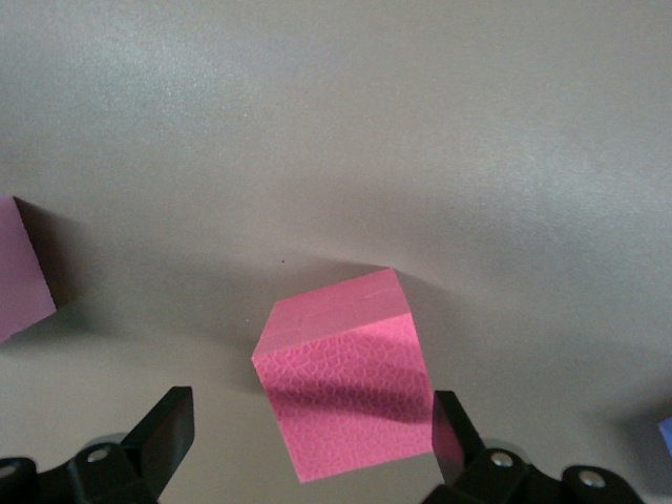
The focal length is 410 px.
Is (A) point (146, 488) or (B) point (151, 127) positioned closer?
(A) point (146, 488)

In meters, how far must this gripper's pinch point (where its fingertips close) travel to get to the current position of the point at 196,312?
0.08

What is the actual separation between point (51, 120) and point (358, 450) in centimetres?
19.7

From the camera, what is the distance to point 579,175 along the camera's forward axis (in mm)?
191

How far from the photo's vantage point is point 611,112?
18.4cm

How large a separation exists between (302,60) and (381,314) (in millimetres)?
115

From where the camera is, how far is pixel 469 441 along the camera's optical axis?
0.380 feet

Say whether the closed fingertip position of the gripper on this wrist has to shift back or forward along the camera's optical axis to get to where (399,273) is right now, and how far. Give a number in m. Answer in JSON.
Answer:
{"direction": "forward", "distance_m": 0.039}

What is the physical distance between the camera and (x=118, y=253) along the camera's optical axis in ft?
0.66

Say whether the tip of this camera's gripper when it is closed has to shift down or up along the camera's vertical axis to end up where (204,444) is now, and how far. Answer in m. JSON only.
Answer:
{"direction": "down", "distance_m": 0.044}

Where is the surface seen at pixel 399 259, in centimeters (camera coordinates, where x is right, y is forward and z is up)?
(3.0, 20.1, -0.2)

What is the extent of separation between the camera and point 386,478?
234mm

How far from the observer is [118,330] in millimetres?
210

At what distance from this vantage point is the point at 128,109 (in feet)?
0.60

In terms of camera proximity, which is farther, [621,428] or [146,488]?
[621,428]

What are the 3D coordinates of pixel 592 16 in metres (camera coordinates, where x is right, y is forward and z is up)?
(0.109, 0.174, 0.103)

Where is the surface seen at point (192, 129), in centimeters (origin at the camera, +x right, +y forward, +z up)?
(-6.7, 18.5, 5.8)

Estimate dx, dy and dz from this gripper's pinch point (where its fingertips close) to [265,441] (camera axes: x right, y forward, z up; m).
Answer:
(-0.031, 0.063, -0.042)

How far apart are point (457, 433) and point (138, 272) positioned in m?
0.17

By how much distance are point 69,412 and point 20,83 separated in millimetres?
168

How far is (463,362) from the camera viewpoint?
21.5 centimetres

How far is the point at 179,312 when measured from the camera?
20.8 centimetres

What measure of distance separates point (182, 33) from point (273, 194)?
3.12 inches

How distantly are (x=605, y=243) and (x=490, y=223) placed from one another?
59 mm

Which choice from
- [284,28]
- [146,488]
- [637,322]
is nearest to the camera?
[146,488]

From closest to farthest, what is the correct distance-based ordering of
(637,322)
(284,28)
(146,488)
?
(146,488), (284,28), (637,322)
